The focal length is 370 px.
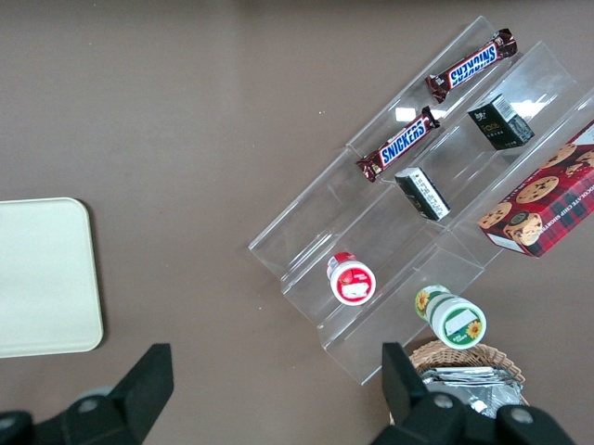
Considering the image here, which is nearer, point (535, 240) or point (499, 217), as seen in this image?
point (535, 240)

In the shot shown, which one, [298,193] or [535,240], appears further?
[298,193]

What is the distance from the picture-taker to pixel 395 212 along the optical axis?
60.9 centimetres

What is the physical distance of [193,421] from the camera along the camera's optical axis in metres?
0.649

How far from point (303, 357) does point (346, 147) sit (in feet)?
1.198

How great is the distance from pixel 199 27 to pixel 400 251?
478 mm

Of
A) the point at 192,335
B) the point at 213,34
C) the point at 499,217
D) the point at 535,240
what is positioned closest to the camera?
the point at 535,240

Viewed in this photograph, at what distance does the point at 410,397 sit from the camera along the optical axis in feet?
0.348

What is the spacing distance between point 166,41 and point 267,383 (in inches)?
23.03

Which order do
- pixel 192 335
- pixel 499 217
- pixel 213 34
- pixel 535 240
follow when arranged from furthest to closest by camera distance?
pixel 192 335, pixel 213 34, pixel 499 217, pixel 535 240

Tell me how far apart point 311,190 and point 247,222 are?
118 millimetres

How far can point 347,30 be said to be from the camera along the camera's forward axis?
579 mm

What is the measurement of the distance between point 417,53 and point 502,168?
0.737ft

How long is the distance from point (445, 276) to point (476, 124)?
9.52 inches

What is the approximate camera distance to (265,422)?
25.71 inches

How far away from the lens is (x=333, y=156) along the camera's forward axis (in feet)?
1.976

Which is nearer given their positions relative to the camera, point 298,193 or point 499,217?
point 499,217

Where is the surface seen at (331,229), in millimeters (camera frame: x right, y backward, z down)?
(48, -607, 16)

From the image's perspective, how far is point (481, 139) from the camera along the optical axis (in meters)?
0.596

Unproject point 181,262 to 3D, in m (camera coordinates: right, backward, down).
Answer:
(-0.202, -0.615, 0.072)

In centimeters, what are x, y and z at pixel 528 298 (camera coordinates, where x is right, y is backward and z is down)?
(38.7, -63.7, 13.6)

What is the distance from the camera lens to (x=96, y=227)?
0.602 metres

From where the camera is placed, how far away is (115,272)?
2.010ft
